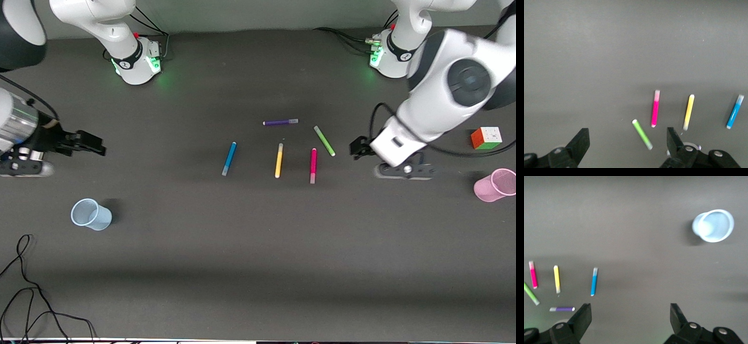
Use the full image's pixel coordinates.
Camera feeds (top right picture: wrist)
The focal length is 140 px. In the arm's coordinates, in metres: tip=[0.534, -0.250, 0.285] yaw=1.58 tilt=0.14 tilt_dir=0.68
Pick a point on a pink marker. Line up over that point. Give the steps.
Pink marker: pixel (655, 109)
Spot straight below the gripper: (626, 87)
Error right in the picture ≈ 0.098 m
Error up in the picture ≈ -0.082 m
Picture right, in the arm's axes = (cos(yaw), sin(yaw)) = (cos(1.58), sin(1.58)) = (-0.009, 1.000)
Picture up, in the arm's axes = (-sin(yaw), cos(yaw)) = (-1.000, -0.009)
Move = error right · picture right + error up · picture up = 0.098 · (-0.009, 1.000) + (-0.082) · (-1.000, -0.009) = (0.081, 0.099) m
Goal = tip + move = (0.534, -0.250) + (0.081, 0.099) = (0.615, -0.151) m
Distance to move = √(0.081² + 0.099²) = 0.128 m
Lined up already (within 0.02 m)? 0.128 ≥ 0.02, so no
